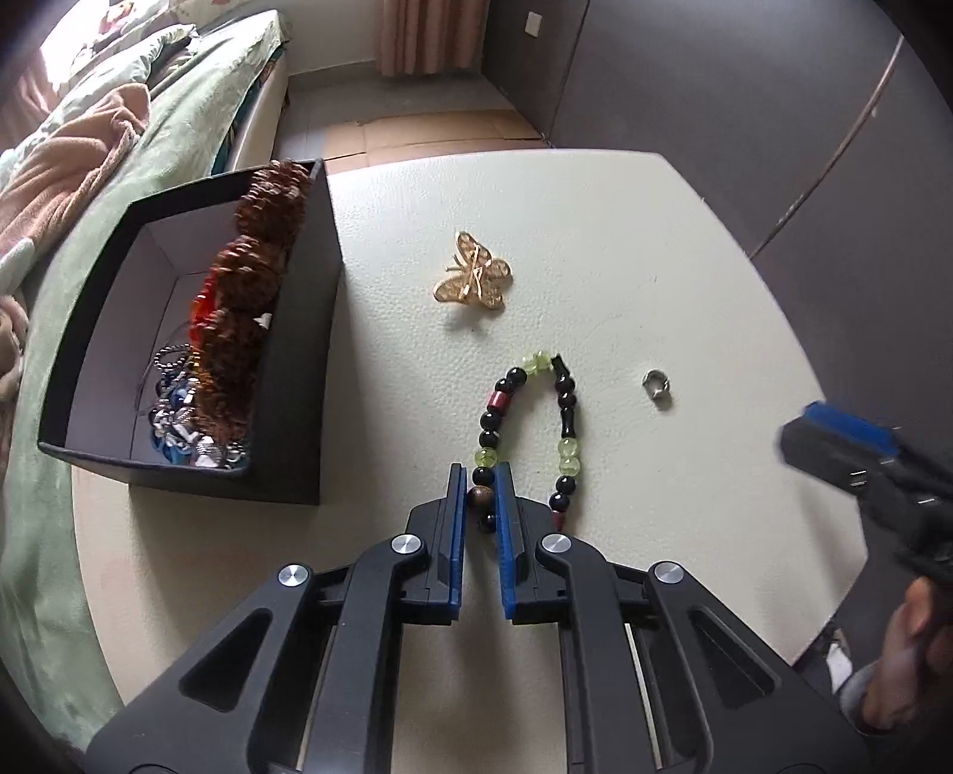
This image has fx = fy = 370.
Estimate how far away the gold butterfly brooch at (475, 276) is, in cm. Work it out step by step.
Real span ≈ 2.7 cm
Edge pixels: (449, 265), (503, 289)
Span in the image = sqrt((503 - 449)^2 + (289 - 265)^2) = 59 px
Distance from the camera = focal length * real span / span in the image = 370 * 2.7 / 59 = 16.9 cm
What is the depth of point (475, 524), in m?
0.124
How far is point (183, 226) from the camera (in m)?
0.118
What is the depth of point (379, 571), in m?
0.068
